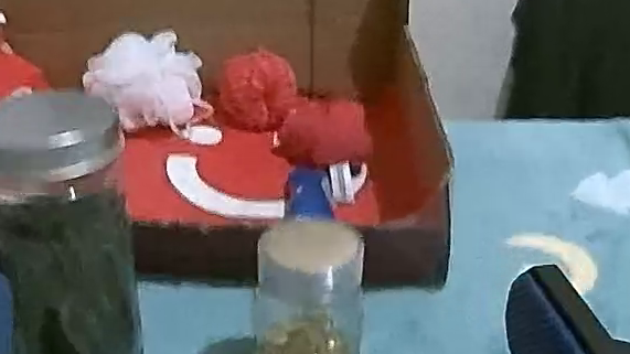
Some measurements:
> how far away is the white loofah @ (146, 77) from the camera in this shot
504 mm
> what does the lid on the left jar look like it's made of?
Metal, by the look of it
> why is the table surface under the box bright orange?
It isn't orange, the surface under the box is light blue.
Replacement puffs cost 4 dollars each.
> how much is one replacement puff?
4 dollars
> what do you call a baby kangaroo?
A joey
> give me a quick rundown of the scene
An open brown box with a red interior sits on a table, holding ruffled red and whitish puffs plus a blue item and some white pieces. Two lidded jars stand in front of it, a tall one with dark contents on the left and a smaller one near the middle. Dark gripper parts show at the lower right, near a pale yellow curved piece.
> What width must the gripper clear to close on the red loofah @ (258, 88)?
70 mm
